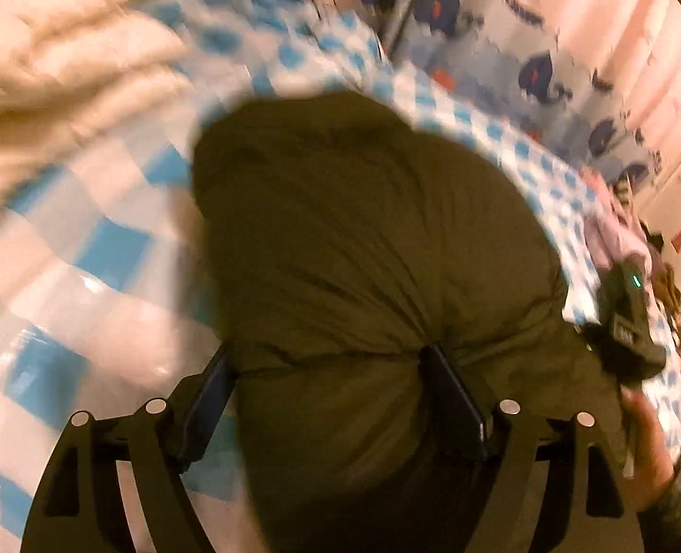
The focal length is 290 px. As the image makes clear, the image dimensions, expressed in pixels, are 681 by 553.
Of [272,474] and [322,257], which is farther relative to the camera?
[322,257]

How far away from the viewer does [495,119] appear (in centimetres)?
67.7

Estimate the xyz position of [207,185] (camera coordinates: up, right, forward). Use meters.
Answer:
(0.051, -0.075, 0.149)

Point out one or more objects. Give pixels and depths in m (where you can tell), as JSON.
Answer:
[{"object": "dark olive padded jacket", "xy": [363, 254], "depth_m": 0.115}, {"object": "cream quilt", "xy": [48, 89]}, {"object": "blue-and-white checked bed cover", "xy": [109, 254], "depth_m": 0.171}, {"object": "whale-print curtain", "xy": [547, 69]}]

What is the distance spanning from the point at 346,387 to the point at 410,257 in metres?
0.059

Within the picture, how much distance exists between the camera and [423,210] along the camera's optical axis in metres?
0.131

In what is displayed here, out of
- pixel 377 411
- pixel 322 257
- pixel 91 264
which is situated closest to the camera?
pixel 377 411

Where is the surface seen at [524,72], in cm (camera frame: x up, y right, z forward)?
(72.0, 66.6, 70.2)

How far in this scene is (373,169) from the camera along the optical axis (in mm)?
137

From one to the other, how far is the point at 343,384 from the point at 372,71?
73.8 cm

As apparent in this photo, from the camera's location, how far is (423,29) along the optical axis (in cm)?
66.2

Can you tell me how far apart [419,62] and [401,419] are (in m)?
1.061

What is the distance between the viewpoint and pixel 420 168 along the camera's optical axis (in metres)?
0.142

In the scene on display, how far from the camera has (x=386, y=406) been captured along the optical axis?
0.094 m

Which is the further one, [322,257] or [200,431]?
[322,257]

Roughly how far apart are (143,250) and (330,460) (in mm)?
199

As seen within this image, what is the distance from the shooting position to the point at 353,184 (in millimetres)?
132

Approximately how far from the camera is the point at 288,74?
0.404 meters
